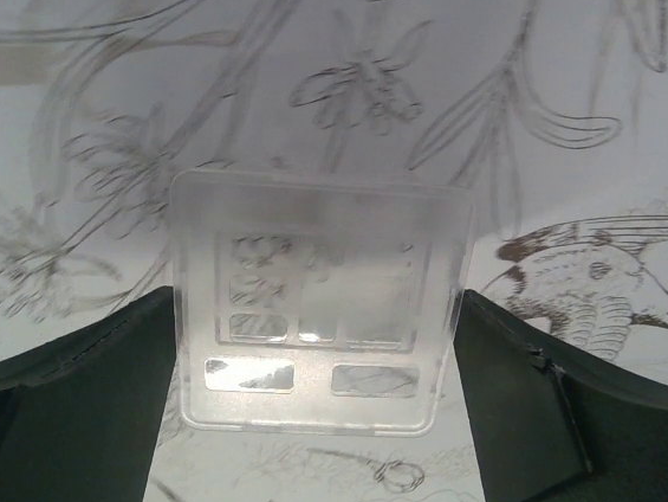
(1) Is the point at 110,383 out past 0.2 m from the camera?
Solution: Nope.
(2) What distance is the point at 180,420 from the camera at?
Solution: 0.194 m.
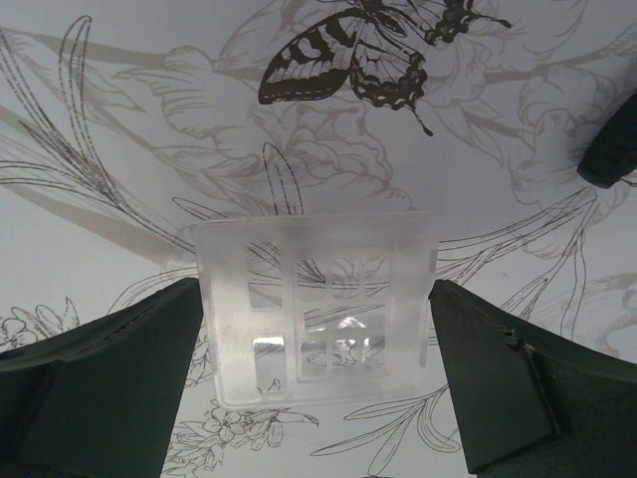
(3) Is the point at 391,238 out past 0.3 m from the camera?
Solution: Nope.
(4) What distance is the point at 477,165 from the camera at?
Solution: 0.156 m.
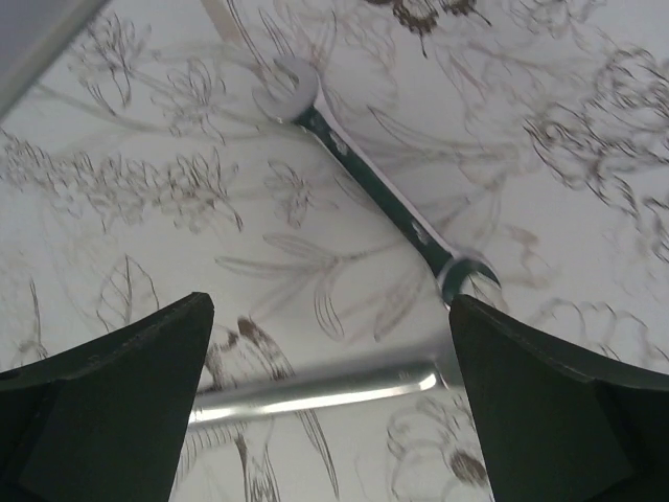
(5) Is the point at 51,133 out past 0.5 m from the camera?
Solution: Nope.
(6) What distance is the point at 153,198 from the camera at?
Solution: 0.228 m.
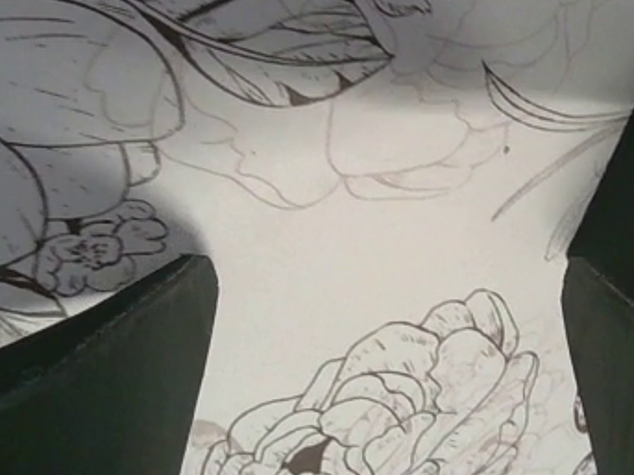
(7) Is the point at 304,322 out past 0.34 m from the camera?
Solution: Nope.
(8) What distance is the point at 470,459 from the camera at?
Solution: 0.268 m.
